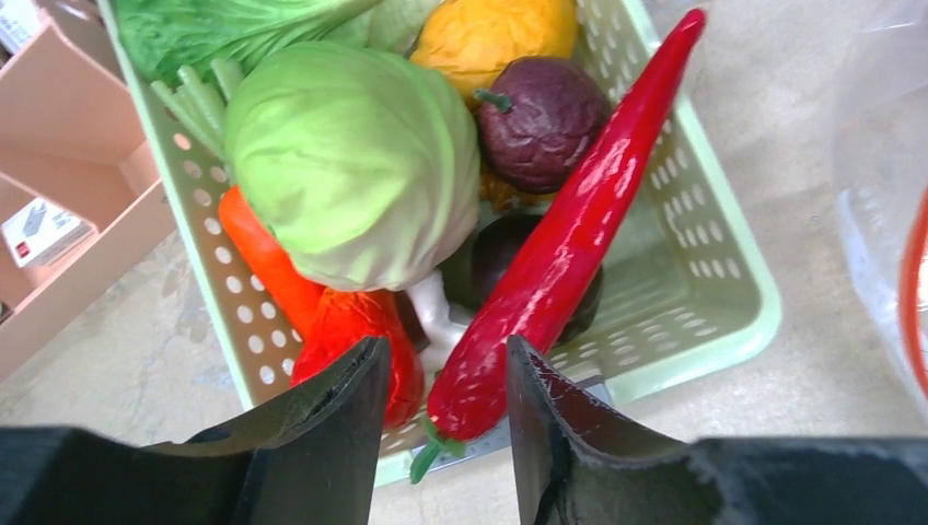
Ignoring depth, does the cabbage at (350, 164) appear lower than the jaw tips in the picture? no
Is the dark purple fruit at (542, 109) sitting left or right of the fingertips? right
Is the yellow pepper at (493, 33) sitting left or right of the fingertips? right
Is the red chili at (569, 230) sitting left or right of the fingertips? right
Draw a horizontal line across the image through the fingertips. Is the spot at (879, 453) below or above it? below
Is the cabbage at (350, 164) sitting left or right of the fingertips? left
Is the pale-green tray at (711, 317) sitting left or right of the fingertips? right
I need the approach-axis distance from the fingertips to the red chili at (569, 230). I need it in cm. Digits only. 3.5
